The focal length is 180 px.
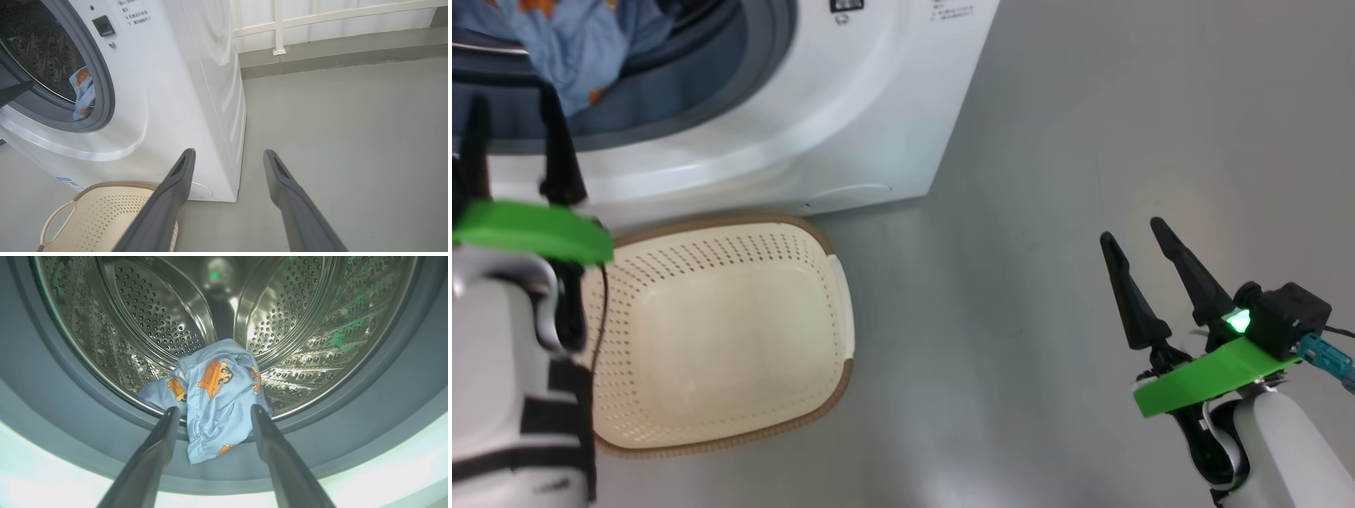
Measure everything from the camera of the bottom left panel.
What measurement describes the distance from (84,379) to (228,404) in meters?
0.13

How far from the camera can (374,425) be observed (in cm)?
14.4

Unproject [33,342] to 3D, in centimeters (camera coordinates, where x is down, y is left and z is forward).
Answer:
(-2.4, 11.8, 10.2)

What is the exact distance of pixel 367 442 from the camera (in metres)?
0.14

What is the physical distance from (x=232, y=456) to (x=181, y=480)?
0.169 ft

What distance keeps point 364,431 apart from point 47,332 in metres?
0.25

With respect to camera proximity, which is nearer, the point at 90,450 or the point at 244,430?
the point at 90,450

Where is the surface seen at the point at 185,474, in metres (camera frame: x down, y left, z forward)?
(0.082, 0.034, 0.159)

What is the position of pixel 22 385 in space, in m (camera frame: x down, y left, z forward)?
(0.002, 0.111, 0.091)

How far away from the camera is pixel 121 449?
0.14m

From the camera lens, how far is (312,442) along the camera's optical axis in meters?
0.17

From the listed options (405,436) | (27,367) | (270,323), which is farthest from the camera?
(270,323)

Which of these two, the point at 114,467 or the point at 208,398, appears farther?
the point at 208,398

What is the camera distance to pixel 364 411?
0.15 meters

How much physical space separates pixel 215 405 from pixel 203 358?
56mm

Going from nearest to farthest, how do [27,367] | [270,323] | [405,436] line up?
[27,367], [405,436], [270,323]

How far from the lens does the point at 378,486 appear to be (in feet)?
0.56

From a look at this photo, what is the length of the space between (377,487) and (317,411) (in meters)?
0.09

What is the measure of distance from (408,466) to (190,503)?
7.87 inches

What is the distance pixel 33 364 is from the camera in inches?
3.98

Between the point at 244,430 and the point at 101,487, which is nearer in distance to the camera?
the point at 101,487

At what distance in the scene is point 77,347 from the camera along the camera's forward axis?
0.14 metres

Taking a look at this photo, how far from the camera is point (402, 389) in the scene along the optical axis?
0.14 m
